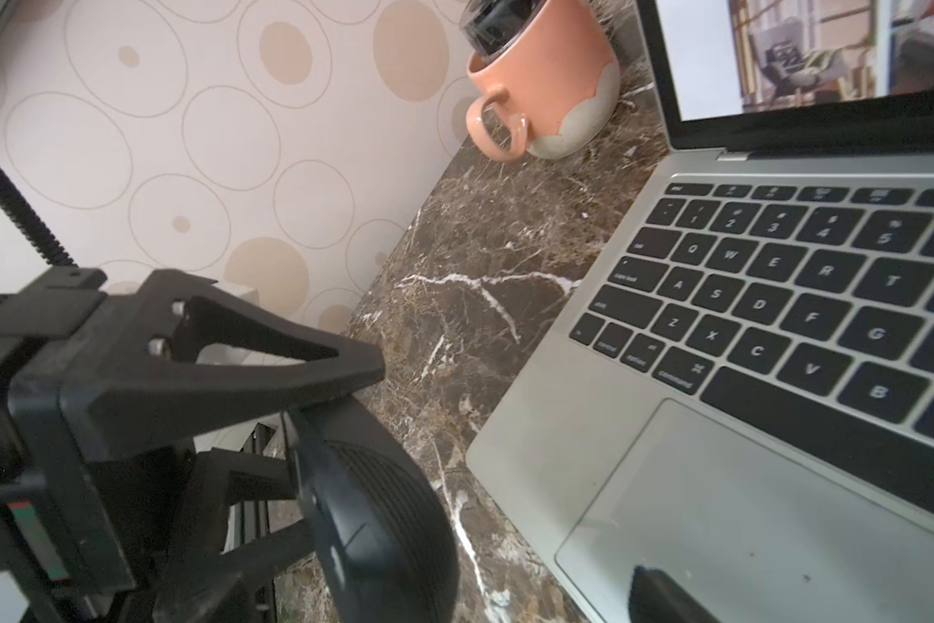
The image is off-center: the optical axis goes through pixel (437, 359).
Roughly where is the pink mug relative to the camera, in cm? Use x right, y down, z forward for the axes and give x, y, z. Answer: (7.5, -17.7, 29.0)
Suppose the fingertips of the gripper sit at the origin. Along the camera axes, x right, y down, z forward, where is the silver-grey laptop, in cm? Answer: (11.8, -2.8, 5.8)
